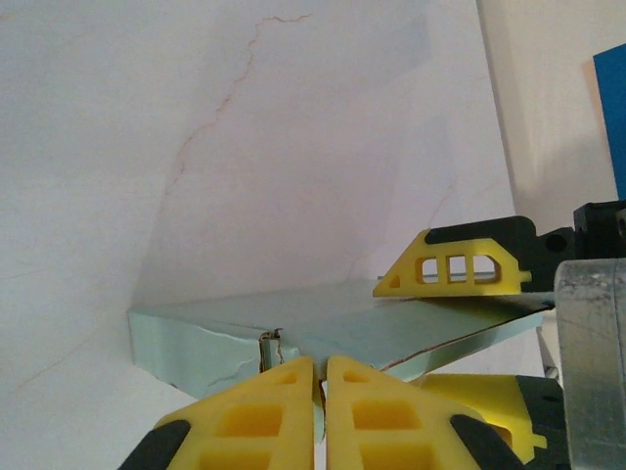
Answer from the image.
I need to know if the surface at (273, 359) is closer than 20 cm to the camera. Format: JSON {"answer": true}
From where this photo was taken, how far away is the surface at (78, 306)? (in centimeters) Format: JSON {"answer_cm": 19}
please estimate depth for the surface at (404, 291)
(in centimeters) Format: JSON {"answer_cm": 16}
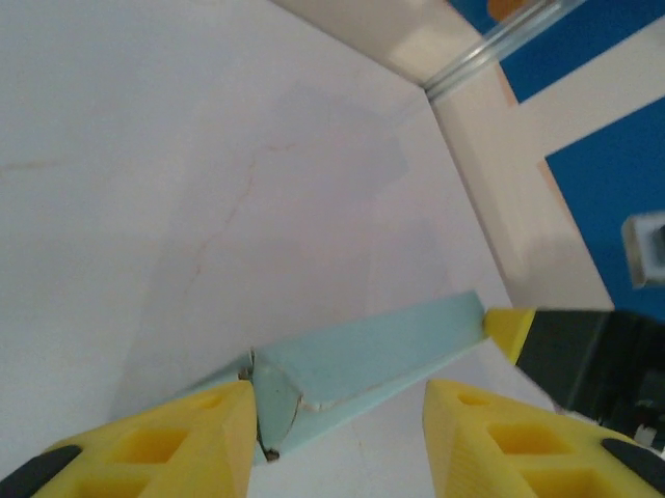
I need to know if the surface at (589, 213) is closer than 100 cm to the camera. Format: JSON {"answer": true}
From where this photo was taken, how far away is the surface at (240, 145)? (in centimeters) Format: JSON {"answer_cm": 37}
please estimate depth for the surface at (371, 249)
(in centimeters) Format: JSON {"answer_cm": 45}
